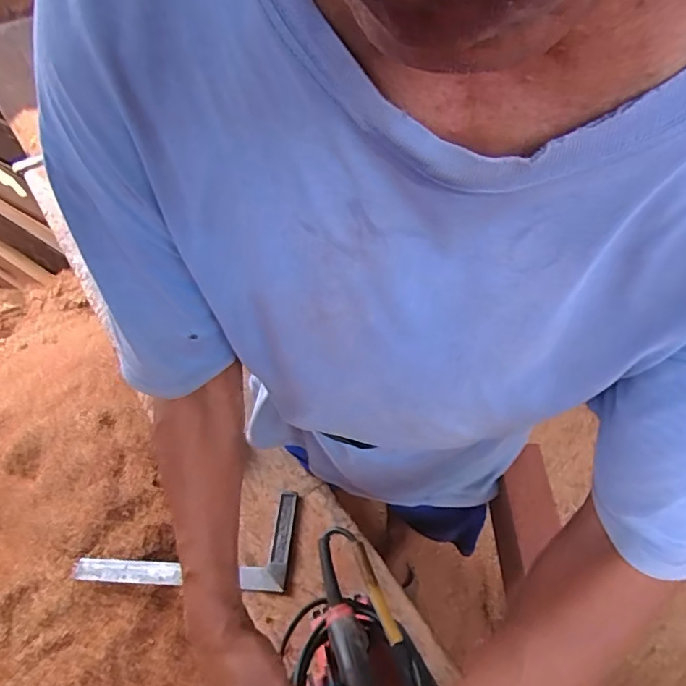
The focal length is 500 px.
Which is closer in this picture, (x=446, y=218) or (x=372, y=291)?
(x=446, y=218)

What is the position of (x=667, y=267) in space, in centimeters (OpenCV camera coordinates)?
(14.4, -3.4, 22.0)

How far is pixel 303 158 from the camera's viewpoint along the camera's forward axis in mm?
222

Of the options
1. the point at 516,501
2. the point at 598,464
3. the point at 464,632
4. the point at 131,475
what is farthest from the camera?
the point at 464,632

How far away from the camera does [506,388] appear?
13.20 inches

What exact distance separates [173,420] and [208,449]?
0.039m

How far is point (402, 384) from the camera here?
35.6cm

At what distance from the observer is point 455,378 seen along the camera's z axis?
336 mm

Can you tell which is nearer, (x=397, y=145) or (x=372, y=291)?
(x=397, y=145)

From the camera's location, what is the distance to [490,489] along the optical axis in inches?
24.88

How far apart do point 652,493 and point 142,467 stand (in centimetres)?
72.9

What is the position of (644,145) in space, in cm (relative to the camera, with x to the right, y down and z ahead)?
(11.4, -7.5, 18.9)

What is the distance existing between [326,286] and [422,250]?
0.060m

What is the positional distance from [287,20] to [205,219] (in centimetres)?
10.3

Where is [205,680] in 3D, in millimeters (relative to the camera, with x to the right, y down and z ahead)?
(-115, 282, 415)

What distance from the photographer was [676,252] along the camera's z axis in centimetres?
21.4

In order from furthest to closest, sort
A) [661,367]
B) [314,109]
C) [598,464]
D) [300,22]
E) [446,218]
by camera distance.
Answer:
1. [598,464]
2. [661,367]
3. [446,218]
4. [314,109]
5. [300,22]

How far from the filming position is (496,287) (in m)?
0.258

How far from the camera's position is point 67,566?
0.728 metres

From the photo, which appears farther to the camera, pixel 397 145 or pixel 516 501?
pixel 516 501

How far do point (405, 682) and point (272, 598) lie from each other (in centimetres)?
20.5

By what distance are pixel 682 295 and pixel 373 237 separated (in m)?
0.144

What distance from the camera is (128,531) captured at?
73.4 centimetres
